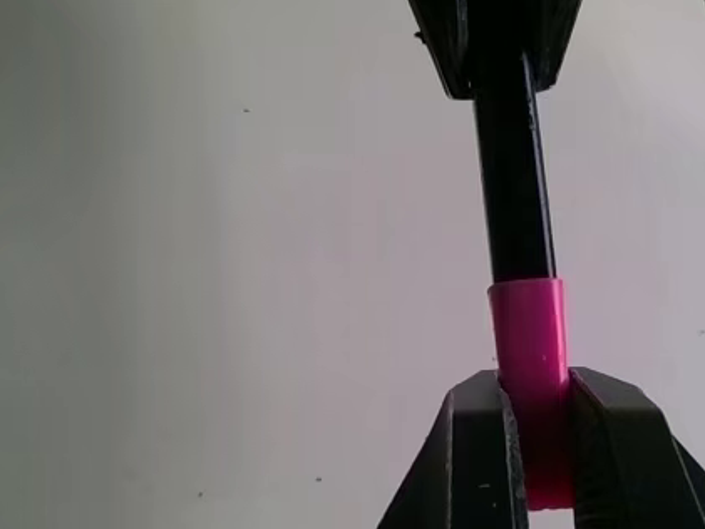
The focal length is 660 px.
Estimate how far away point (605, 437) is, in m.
0.074
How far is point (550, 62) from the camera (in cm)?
9.9
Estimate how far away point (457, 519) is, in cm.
6.5
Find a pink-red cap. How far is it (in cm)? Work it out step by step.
Location: (530, 340)
Opposite edges: (525, 280), (550, 508)
Apparent size = √((550 − 525)² + (508 − 280)²) = 229 px
True size ≈ 3.2 cm
Depth = focal length × true size ÷ apparent size = 660 × 3.2 ÷ 229 = 9.2 cm
